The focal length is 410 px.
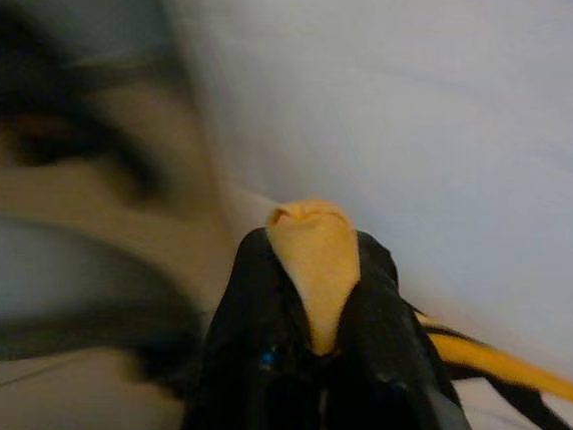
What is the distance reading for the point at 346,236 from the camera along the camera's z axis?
0.251ft

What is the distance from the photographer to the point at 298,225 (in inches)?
3.01

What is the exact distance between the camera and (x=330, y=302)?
0.064 m

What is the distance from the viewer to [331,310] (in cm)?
6.3

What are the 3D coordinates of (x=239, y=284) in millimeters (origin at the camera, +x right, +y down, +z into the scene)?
(-8, 12, 68)

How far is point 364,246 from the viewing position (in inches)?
3.03

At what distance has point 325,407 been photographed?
6.3 centimetres

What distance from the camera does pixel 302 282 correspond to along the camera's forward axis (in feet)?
0.217

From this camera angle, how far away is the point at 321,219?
78 millimetres

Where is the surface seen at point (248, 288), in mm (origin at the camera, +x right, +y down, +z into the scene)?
(-6, 12, 66)

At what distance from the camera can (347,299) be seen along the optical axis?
0.212 feet
